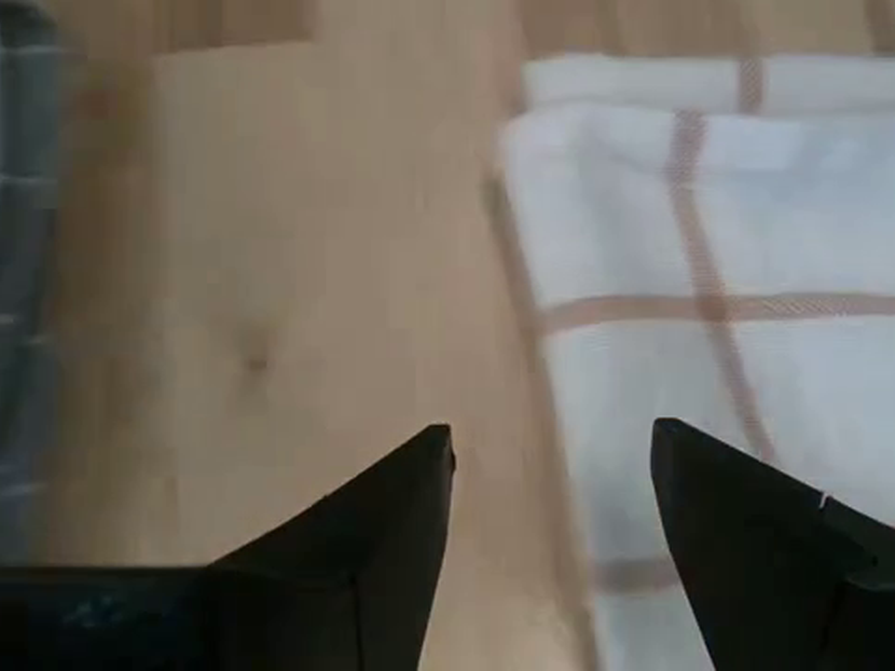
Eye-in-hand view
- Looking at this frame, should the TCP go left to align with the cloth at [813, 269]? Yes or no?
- No.
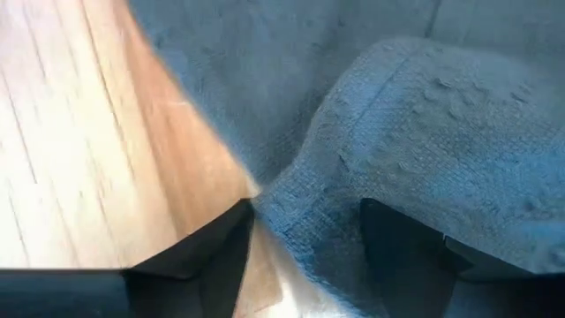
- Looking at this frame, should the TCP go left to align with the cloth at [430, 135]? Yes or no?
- No.
